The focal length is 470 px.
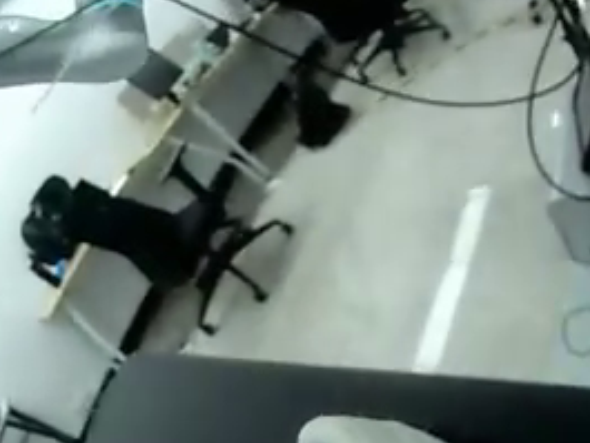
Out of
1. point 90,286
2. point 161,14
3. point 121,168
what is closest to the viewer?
point 90,286

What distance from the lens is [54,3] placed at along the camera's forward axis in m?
3.006

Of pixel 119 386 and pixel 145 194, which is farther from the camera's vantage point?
pixel 145 194

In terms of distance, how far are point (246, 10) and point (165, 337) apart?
284.3 cm

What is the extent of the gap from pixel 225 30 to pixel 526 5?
219.5cm

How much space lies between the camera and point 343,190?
2.221 metres

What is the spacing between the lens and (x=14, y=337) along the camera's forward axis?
2.486 meters

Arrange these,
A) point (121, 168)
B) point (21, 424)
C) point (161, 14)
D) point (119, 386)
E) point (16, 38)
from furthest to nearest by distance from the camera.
1. point (161, 14)
2. point (121, 168)
3. point (21, 424)
4. point (119, 386)
5. point (16, 38)

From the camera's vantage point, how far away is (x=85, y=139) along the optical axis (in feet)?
9.887

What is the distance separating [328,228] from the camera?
209.8cm

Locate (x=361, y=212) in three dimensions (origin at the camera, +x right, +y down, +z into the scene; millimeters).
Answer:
(279, -40, 1984)

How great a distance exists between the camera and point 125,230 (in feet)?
6.374

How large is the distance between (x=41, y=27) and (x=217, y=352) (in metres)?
1.824

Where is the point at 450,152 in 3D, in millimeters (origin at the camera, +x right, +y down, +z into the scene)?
(607, -296, 1809)

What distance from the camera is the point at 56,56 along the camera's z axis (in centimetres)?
51.4

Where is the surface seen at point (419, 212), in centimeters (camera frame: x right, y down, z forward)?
(45.2, -4.1, 169.3)

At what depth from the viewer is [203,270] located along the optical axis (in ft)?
7.763

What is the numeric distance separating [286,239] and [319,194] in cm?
28.3

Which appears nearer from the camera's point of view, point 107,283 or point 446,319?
point 446,319

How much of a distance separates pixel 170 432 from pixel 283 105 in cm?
367.1

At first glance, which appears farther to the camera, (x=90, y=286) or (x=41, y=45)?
(x=90, y=286)

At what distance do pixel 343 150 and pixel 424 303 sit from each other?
1.304 m

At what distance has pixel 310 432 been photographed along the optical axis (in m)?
0.167
